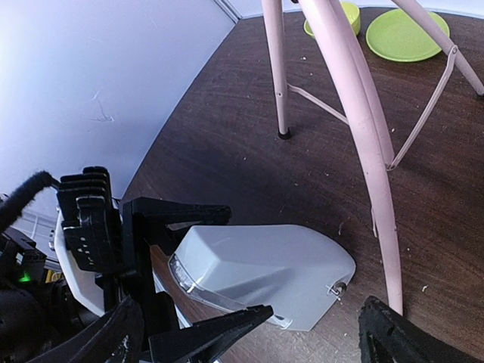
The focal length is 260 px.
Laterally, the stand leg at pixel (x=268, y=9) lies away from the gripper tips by 1.2 centimeters right.
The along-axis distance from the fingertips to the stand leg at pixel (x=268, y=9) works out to 11.1 centimeters.
